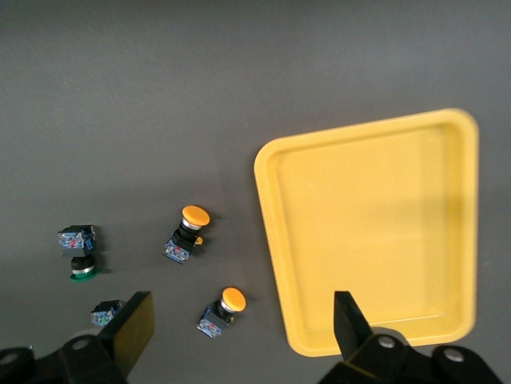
How much is the width of the yellow tray seen at column 370, row 204? 26.3cm
dist the yellow tray seen at column 370, row 204 to the orange-yellow-capped button seen at column 194, row 215? 23.7cm
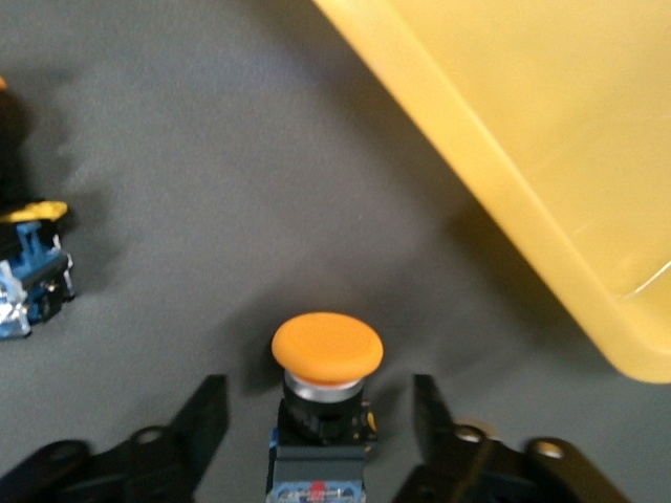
How much is the width of the orange-yellow-capped button seen at column 325, row 348? 3.7cm
dist the yellow tray seen at column 541, row 99 to the orange-yellow-capped button seen at column 325, row 348? 11.8cm
